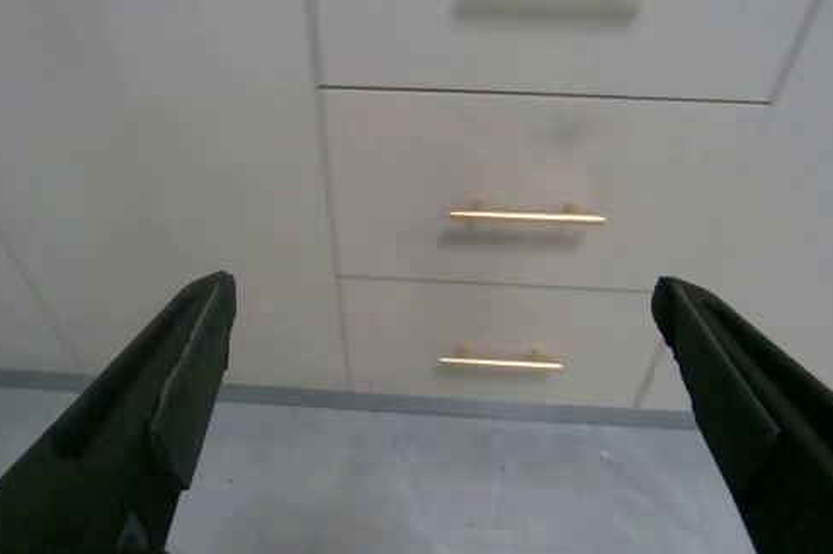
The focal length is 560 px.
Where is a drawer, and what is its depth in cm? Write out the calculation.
Pixel: (699, 50)
Endpoints: (320, 50), (789, 50)
Span in pixels = 789 - 320 = 469 px
Physical span ≈ 40.6 cm
Distance = focal length × physical span / span in pixels = 560 × 40.6 / 469 = 48.5 cm
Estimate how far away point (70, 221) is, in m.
0.660
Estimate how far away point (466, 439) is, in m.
0.818
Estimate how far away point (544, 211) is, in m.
0.605
